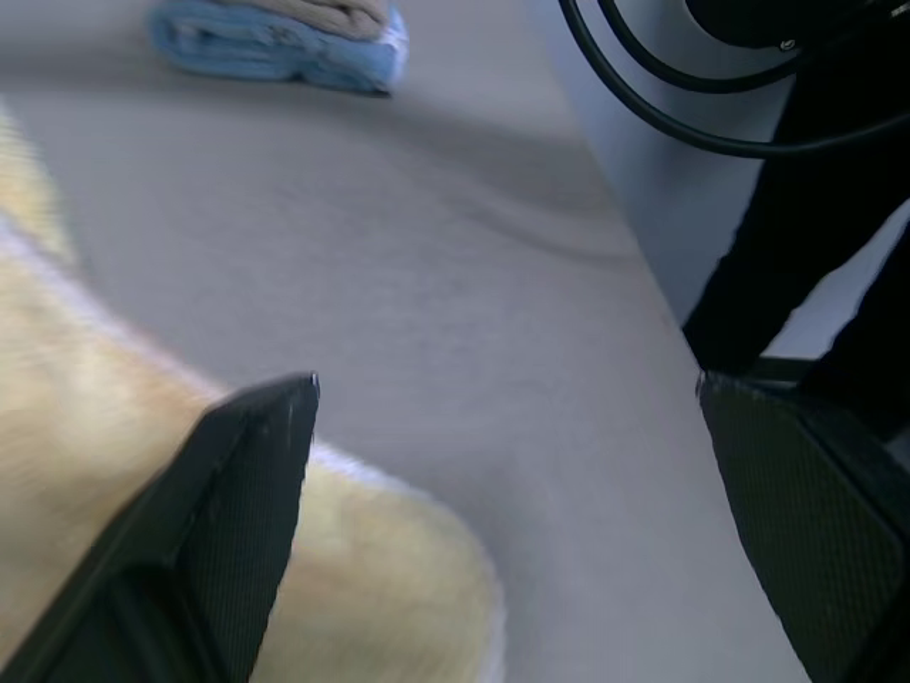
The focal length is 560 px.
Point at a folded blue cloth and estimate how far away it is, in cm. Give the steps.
Pixel: (277, 41)
Endpoints: (153, 40), (407, 52)
Size in pixels = √((407 - 153)² + (52 - 40)²) = 254 px
True size ≈ 16.3 cm
Distance from the camera = focal length · true size / size in pixels = 560 · 16.3 / 254 = 35.9 cm
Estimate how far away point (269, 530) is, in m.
0.08
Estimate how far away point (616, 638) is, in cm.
14.5
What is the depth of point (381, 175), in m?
0.30
